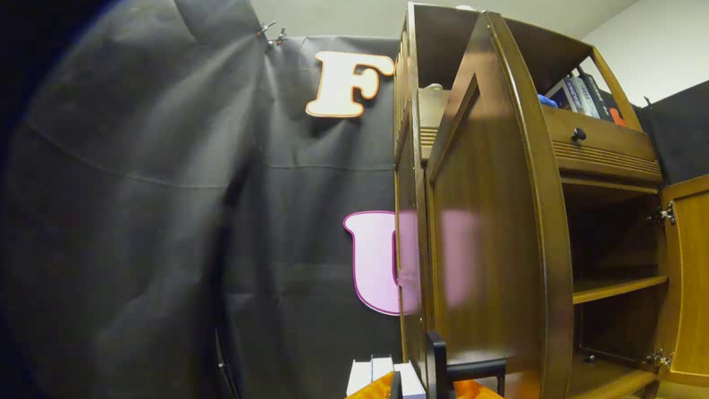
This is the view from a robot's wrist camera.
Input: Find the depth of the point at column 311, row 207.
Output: It's about 0.718 metres away.
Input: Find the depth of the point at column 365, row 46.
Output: It's about 0.881 metres away.
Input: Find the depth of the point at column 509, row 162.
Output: It's about 0.152 metres away.
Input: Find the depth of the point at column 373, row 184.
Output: It's about 0.757 metres away.
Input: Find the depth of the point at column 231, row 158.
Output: It's about 0.552 metres away.
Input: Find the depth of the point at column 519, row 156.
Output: It's about 0.139 metres away.
